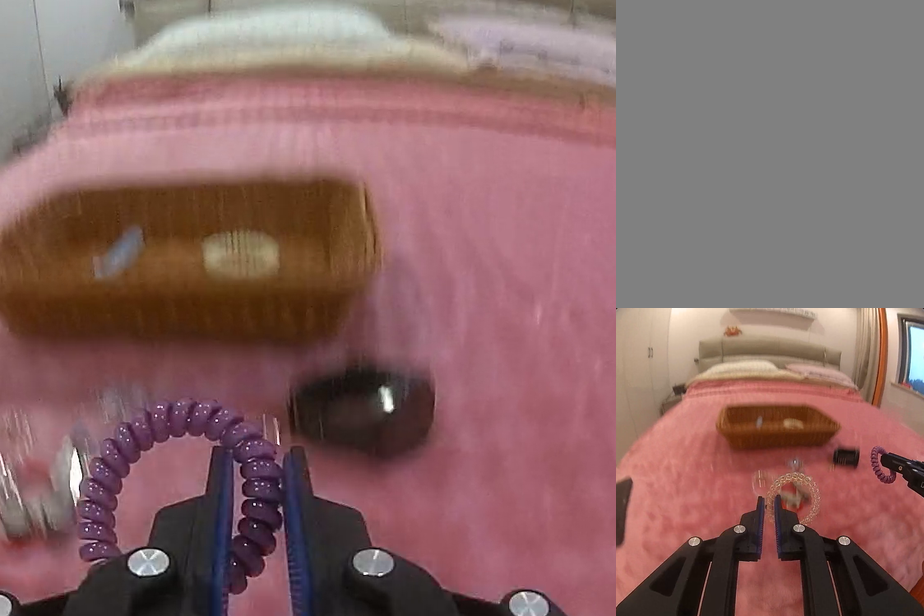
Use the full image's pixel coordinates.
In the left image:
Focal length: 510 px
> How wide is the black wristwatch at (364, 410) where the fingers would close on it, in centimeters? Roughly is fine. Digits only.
4
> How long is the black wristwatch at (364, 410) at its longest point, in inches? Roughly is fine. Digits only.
3
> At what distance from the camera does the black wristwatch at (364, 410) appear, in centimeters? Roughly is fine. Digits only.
23
